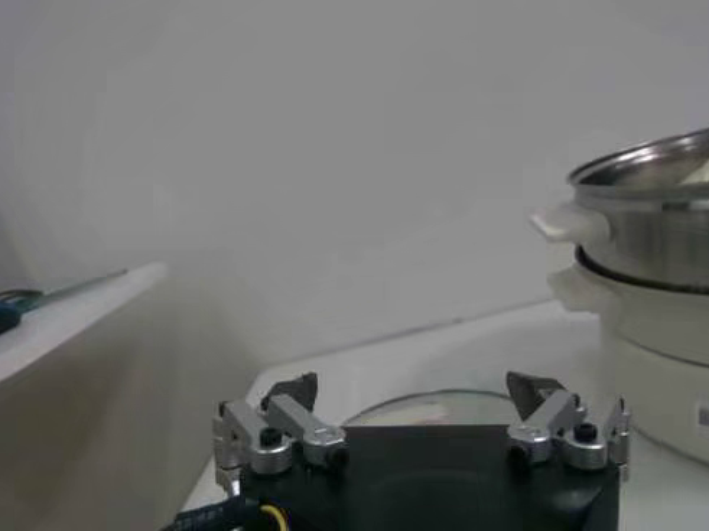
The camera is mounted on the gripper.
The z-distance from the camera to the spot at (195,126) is 70 cm.
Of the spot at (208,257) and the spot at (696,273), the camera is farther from the spot at (208,257).
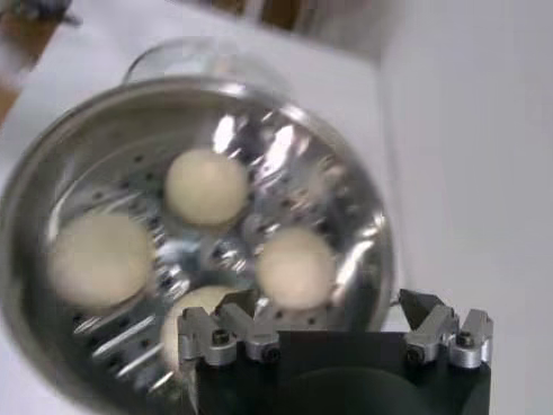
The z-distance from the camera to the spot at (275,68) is 75 cm.
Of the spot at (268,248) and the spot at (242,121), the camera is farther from the spot at (242,121).
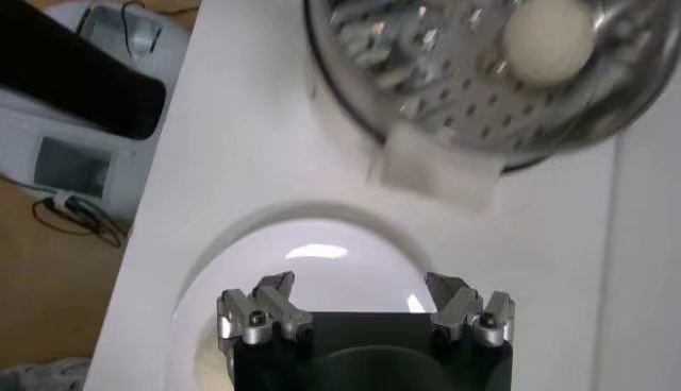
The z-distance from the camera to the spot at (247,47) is 44 cm.
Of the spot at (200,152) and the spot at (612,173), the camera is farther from the spot at (612,173).
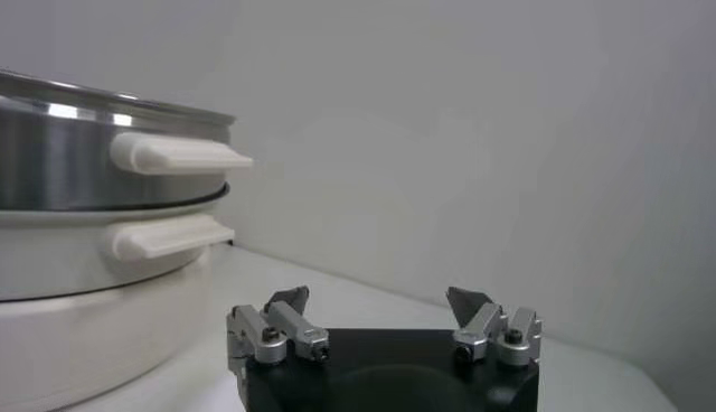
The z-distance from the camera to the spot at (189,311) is 33 cm.
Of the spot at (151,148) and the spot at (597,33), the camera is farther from the spot at (597,33).
